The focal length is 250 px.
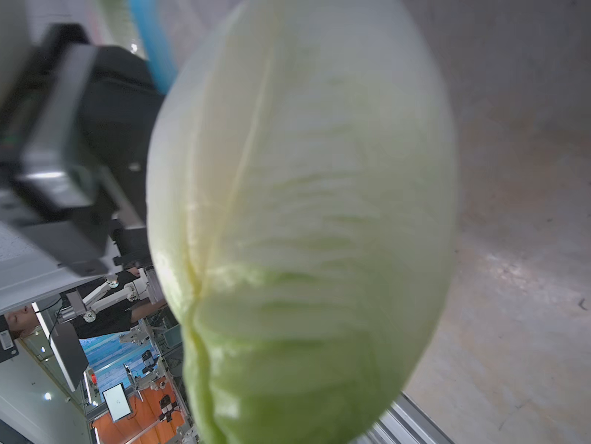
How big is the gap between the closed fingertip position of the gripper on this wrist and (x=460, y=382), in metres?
0.158

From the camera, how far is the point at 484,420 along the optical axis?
174 mm

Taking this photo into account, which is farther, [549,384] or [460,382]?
[460,382]

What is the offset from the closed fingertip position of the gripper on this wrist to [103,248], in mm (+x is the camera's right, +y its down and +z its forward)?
(-79, -44, 13)

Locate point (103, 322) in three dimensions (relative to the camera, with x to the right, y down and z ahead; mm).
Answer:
(-984, 478, 1142)

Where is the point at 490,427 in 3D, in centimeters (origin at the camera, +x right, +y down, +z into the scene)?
(12.8, 12.7, 17.2)

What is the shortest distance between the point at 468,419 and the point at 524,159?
0.544 feet

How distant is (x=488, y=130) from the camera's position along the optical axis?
0.136 metres

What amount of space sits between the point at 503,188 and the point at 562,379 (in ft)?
0.319

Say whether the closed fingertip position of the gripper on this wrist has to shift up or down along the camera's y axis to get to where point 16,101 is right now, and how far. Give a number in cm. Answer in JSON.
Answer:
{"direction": "up", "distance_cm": 9.4}

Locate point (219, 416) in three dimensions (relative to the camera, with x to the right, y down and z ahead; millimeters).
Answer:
(-18, 42, 54)

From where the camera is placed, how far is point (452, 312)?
171 mm

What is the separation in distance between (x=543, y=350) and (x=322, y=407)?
0.493 feet

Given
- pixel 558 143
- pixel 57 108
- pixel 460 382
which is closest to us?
pixel 57 108

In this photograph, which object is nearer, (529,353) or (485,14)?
(485,14)

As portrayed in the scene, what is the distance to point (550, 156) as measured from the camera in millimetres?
123

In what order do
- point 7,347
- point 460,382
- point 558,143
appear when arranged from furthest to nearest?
point 7,347 → point 460,382 → point 558,143

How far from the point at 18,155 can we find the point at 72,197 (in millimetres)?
17

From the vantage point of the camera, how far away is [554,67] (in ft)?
0.381

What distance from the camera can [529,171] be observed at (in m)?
0.129

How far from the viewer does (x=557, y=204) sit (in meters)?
0.125

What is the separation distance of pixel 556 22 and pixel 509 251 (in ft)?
0.302

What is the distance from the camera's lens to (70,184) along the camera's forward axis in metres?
0.073

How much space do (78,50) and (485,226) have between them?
20.3 cm

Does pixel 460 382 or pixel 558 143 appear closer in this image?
pixel 558 143

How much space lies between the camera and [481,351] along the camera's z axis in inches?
6.48

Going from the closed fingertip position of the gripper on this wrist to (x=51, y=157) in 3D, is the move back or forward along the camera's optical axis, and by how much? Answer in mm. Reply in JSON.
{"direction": "back", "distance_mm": 24}
